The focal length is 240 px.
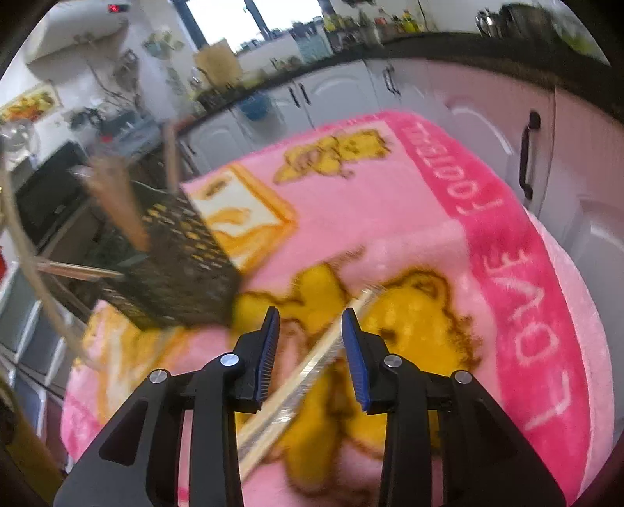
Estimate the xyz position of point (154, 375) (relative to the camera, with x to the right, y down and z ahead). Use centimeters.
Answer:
(-5.5, 4.2, 6.3)

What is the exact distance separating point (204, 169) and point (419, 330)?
5.461ft

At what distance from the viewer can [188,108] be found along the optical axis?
1505 mm

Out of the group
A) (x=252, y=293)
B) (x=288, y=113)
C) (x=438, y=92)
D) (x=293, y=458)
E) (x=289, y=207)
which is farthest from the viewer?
(x=288, y=113)

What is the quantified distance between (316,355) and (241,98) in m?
1.427

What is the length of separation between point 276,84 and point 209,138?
21.43 inches

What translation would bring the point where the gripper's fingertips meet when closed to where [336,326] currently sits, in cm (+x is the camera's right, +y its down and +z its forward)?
(2.0, 1.8, 5.1)

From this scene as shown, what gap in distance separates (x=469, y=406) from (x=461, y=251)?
0.149m

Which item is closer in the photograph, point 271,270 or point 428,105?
point 271,270

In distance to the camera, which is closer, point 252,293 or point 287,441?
point 287,441

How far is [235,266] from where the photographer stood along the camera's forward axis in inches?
10.04

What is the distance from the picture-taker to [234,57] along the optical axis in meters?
1.290

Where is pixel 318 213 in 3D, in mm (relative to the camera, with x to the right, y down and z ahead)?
(10, -52, 290)

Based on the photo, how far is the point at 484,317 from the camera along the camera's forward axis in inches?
5.09

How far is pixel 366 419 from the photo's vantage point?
0.123 metres

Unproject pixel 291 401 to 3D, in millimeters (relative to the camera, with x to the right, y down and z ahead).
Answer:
(-13, 103, 148)

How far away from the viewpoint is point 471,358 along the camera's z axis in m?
0.118

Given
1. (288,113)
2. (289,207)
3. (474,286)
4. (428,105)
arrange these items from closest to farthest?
(474,286), (289,207), (428,105), (288,113)

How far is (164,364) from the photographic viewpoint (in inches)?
8.25

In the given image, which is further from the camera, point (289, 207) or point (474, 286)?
point (289, 207)

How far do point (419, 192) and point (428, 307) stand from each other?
0.494 feet

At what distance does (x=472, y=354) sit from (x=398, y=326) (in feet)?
0.195

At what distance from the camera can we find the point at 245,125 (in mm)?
1251

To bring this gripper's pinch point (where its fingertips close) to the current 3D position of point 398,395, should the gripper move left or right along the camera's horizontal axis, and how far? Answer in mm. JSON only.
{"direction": "right", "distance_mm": 26}

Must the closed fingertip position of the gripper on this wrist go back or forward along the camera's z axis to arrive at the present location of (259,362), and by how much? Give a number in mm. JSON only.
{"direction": "back", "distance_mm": 49}

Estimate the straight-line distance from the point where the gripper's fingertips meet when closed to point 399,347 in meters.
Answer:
0.070

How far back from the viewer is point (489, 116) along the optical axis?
0.815 ft
